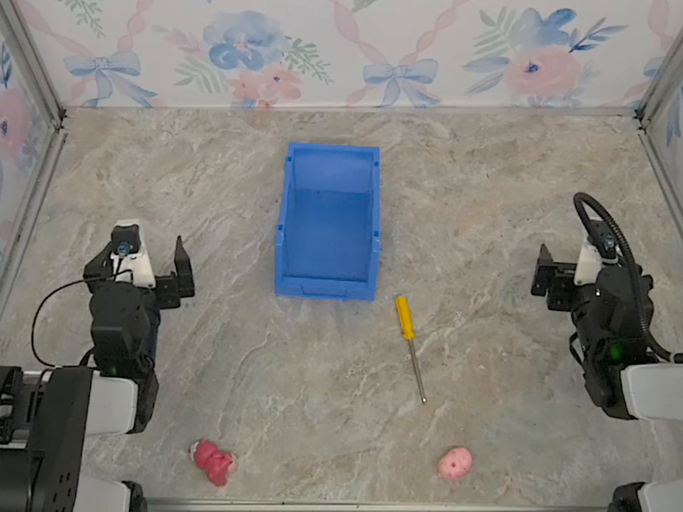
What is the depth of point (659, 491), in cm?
64.8
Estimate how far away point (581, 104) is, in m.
1.250
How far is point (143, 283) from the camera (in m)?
0.808
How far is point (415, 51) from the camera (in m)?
1.155
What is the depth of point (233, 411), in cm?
86.7
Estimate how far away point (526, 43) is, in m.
1.147
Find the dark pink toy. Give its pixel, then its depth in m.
(218, 465), 0.790 m
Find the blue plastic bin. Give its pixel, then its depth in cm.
(330, 221), 107.2 cm
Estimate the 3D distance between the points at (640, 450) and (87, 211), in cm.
92.1
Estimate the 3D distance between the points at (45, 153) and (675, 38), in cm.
120.2
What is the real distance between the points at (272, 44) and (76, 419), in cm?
79.6
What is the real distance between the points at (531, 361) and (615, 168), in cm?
42.9
